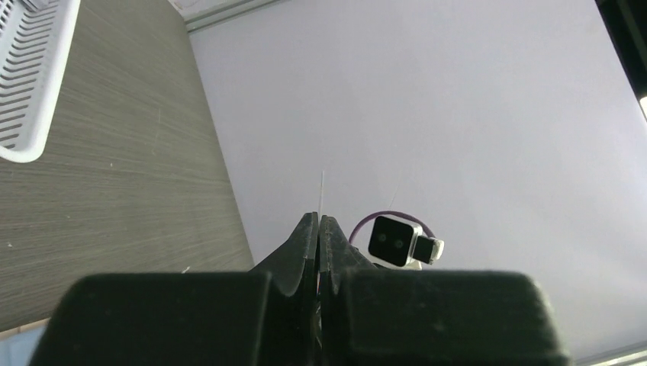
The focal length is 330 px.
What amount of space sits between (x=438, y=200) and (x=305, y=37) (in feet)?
1.594

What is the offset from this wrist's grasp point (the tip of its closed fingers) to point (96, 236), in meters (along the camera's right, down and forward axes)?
(-0.210, 0.031, 0.157)

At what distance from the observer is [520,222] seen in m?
0.699

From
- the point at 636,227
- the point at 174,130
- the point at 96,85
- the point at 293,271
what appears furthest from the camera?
the point at 636,227

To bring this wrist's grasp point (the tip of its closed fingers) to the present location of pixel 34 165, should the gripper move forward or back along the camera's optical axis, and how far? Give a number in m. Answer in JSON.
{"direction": "forward", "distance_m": 0.117}

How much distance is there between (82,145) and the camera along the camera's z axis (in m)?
0.325

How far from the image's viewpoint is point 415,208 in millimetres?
723

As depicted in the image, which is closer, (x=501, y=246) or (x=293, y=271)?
(x=293, y=271)

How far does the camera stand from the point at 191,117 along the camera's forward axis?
24.63 inches

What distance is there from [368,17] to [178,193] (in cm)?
58.4

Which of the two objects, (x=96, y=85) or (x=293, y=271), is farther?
(x=96, y=85)

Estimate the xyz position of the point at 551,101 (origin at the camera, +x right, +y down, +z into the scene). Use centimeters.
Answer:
(49.8, -18.1, 71.4)

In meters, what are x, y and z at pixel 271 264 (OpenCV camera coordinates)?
(-0.014, 0.022, 0.089)

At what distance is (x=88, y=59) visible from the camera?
37.8 centimetres

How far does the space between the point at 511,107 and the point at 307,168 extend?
1.543ft

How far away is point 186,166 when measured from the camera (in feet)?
1.773

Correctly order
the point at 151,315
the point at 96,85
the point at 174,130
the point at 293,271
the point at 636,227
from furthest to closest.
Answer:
the point at 636,227, the point at 174,130, the point at 96,85, the point at 293,271, the point at 151,315

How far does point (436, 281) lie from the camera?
0.034m

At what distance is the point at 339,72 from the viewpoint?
2.502 ft

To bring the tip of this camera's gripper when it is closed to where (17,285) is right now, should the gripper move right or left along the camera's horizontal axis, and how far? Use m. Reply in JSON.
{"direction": "left", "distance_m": 0.208}

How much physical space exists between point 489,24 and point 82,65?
78.0 centimetres

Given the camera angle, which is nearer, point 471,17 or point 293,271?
point 293,271

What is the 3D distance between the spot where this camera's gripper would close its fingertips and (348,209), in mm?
591

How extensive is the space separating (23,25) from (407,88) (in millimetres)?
648

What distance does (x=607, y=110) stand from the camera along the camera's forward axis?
2.309 ft

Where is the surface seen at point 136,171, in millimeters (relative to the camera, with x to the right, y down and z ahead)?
(-229, -16, 402)

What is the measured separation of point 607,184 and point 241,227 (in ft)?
2.568
